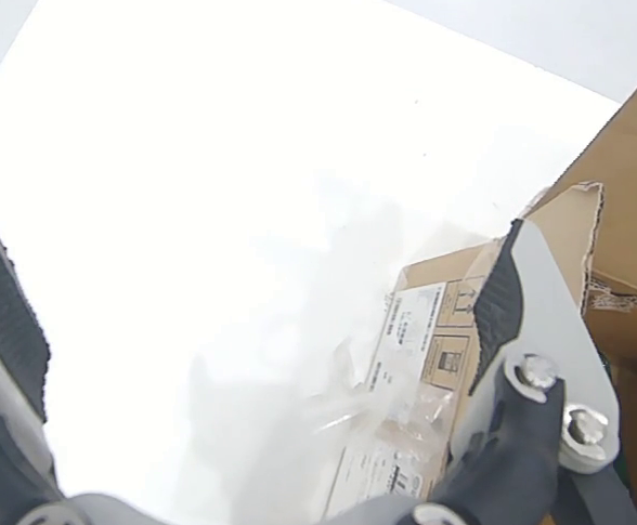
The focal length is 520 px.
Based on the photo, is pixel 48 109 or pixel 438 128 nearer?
pixel 48 109

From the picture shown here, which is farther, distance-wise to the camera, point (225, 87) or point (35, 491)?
point (225, 87)

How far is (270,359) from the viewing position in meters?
0.445

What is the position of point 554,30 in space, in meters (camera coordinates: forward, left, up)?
(1.323, -0.600, 0.587)

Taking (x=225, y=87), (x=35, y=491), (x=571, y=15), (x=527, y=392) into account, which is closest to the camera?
(x=35, y=491)

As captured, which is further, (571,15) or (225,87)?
(571,15)

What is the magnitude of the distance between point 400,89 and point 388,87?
0.012 m

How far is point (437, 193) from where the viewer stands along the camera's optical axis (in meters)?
0.500

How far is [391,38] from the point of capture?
0.508 metres

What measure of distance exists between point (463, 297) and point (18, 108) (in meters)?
0.393

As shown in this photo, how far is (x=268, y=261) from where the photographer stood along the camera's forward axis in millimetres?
454

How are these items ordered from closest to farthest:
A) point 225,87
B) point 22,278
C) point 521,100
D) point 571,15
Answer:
point 22,278
point 225,87
point 521,100
point 571,15

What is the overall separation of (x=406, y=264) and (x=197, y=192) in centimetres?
19.8

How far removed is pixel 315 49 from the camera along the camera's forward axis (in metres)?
0.487

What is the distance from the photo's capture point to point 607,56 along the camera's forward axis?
4.431 feet

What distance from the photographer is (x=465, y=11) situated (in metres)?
1.269

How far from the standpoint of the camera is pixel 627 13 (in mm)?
1386

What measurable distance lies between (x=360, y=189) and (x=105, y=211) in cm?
22.8

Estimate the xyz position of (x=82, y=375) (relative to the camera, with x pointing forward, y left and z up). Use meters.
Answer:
(0.406, 0.188, -0.092)

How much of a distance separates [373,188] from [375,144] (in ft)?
0.143

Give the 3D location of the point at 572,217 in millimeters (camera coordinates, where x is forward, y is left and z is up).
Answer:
(230, -106, 20)

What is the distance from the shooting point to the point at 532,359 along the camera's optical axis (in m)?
0.093

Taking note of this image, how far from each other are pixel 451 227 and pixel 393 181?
0.224 ft
